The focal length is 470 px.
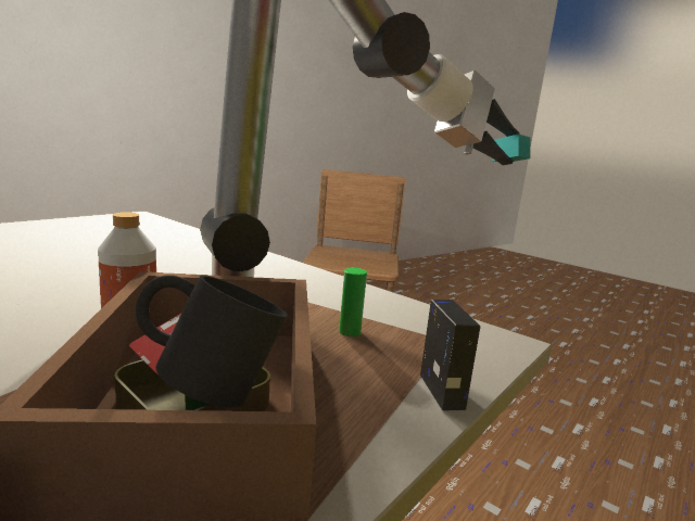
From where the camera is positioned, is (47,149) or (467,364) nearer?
(467,364)

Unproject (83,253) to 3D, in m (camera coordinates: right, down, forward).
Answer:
(-0.486, -0.013, 0.871)

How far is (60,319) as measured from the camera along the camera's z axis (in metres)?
0.597

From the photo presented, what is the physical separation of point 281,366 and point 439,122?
1.448 ft

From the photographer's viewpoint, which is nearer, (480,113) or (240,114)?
(240,114)

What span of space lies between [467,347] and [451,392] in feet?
0.161

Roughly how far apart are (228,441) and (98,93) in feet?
8.319

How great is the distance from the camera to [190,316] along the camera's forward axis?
0.352 metres

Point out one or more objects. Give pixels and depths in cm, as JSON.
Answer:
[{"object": "cylinder", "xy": [352, 302], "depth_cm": 60.8}, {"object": "box", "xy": [450, 354], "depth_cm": 45.7}, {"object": "block", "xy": [515, 147], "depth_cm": 77.7}, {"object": "mug", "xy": [213, 339], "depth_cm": 34.3}]

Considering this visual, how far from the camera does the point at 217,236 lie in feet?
1.900

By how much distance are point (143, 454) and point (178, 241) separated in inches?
29.99

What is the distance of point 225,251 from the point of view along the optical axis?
0.589 meters

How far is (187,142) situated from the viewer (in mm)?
2690

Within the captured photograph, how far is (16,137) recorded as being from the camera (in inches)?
86.35

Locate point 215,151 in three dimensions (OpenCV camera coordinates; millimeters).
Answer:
(-782, -647, 2808)

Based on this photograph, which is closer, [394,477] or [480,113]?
[394,477]

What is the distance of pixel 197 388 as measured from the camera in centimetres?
34.3

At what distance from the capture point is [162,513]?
0.316 m
